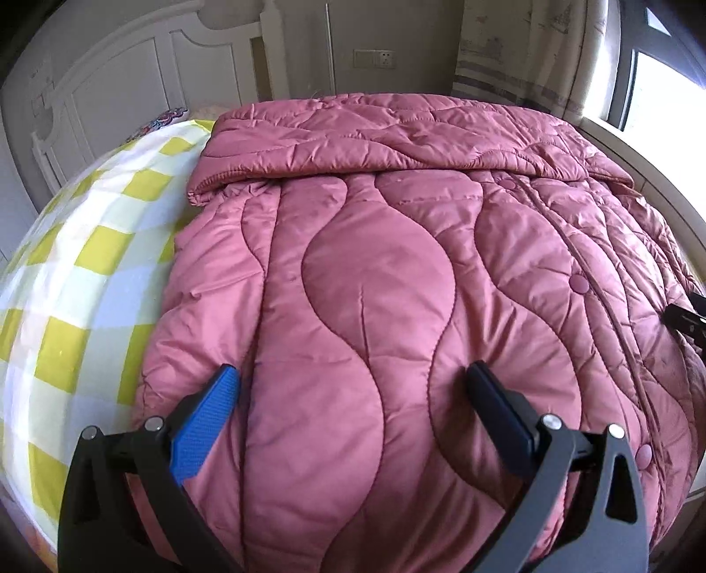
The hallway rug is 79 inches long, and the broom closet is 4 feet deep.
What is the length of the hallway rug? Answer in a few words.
79 inches
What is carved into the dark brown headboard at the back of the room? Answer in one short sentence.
The headboard is white, not dark brown.
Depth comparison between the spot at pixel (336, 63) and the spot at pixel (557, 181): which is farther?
The spot at pixel (336, 63).
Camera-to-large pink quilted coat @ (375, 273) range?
133 mm.
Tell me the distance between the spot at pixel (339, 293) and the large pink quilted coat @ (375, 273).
20 mm.
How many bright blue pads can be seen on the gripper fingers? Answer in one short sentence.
One bright blue pad can be seen.
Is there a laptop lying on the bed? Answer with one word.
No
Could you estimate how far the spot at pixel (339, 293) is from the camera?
128 mm.
